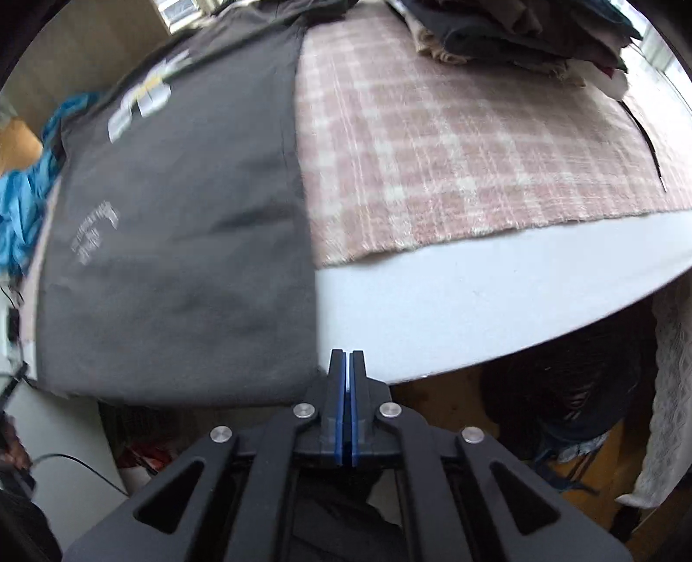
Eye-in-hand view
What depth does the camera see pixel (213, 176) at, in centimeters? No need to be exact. Around 20 centimeters.
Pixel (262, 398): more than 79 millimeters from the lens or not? yep
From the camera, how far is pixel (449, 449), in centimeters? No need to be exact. Close to 6 centimeters.
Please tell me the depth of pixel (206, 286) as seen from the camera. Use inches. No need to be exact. Approximately 7 inches.
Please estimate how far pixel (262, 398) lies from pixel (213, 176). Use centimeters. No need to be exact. The distance is about 18 centimeters.
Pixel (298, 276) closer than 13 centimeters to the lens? nope
